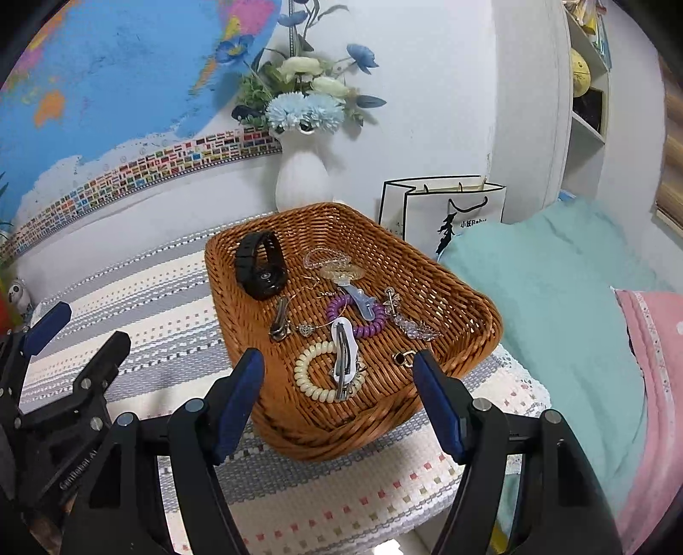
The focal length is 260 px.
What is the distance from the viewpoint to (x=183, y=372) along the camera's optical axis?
21.6 cm

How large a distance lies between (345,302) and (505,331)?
0.18m

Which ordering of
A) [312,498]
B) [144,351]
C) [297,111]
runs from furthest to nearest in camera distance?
[297,111] > [144,351] > [312,498]

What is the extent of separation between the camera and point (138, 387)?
0.642 feet

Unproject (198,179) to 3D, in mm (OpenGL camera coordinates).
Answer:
(-250, 183, -388)

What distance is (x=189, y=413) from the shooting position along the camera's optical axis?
0.213 ft

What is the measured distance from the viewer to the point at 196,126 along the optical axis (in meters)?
0.33

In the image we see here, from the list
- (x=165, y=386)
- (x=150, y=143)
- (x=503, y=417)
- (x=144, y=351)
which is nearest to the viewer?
(x=503, y=417)

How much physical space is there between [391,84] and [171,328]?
1.868 ft

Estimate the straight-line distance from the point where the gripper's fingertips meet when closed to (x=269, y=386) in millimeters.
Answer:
74

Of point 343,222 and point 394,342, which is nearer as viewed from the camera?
point 394,342

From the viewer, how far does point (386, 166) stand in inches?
20.51

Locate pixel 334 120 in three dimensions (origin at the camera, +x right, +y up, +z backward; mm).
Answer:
(-8, 225, -311)

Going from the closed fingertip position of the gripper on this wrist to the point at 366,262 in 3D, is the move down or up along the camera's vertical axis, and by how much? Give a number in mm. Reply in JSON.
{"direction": "up", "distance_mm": 61}

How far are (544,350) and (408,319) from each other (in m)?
0.17

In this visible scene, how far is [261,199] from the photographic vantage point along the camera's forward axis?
1.509ft

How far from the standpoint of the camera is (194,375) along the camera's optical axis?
214 mm

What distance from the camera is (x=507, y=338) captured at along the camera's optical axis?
0.24 metres

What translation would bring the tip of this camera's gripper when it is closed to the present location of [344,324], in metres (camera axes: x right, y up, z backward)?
(0.002, 0.006, -0.068)

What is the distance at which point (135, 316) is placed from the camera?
277 millimetres

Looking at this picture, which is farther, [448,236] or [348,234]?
[448,236]

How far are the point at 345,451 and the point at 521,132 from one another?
30.87 inches

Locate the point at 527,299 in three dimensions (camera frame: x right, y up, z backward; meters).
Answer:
(0.229, -0.019, -0.261)

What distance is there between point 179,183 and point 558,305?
2.050 ft

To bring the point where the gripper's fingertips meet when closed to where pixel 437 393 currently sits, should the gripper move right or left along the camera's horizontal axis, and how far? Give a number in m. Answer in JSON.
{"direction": "right", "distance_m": 0.033}

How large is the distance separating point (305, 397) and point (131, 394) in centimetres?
19.0

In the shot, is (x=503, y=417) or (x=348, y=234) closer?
(x=503, y=417)
